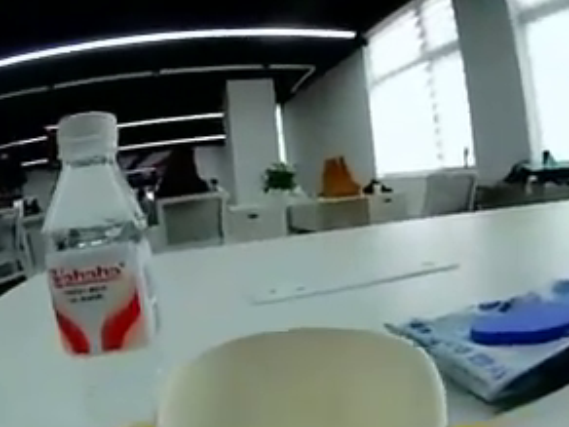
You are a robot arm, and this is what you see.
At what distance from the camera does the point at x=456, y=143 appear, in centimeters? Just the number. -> 363.4
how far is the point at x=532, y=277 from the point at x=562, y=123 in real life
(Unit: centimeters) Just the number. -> 263.7
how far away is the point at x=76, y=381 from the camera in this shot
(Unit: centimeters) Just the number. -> 29.0
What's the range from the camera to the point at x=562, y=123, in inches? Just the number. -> 93.6
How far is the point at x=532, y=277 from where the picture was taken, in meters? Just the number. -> 0.438
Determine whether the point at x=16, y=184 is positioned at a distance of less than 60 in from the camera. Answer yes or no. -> No.
